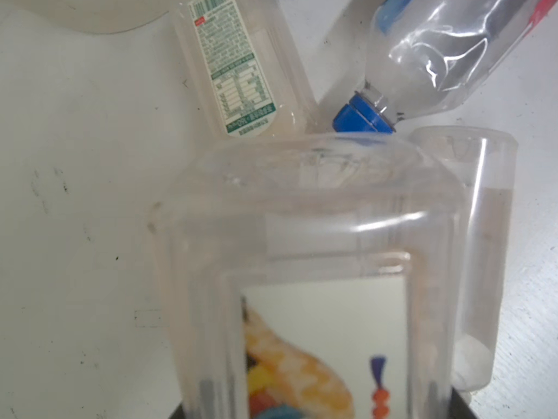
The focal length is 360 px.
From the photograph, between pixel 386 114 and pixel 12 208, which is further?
pixel 12 208

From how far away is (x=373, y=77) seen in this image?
0.19 meters

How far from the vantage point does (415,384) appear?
62 millimetres

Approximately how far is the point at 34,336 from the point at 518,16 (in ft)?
1.28

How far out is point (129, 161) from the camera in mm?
286

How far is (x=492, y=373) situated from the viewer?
20.9 cm

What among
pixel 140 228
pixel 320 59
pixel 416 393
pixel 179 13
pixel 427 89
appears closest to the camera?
pixel 416 393

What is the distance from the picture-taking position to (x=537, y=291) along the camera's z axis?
0.20 meters

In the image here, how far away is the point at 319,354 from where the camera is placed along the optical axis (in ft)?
0.20

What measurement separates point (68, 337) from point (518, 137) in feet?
1.15

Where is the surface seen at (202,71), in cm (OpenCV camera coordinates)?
(-4.0, -6.9, 19.9)

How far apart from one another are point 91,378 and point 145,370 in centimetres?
4.9

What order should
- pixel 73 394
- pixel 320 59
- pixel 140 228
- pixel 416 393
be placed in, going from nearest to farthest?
1. pixel 416 393
2. pixel 320 59
3. pixel 140 228
4. pixel 73 394

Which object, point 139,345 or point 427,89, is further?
point 139,345

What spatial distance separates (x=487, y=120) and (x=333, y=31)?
110 millimetres

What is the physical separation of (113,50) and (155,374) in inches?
9.00

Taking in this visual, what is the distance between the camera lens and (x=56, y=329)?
0.32m

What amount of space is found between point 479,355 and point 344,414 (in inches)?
7.17

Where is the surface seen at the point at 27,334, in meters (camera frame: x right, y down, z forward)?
(-0.200, 0.094, 0.327)

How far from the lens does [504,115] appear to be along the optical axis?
0.20m

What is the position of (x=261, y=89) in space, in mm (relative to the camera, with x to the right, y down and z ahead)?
(-8, -58, 187)

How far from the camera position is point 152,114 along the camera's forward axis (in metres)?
0.28

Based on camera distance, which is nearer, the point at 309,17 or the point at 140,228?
the point at 309,17
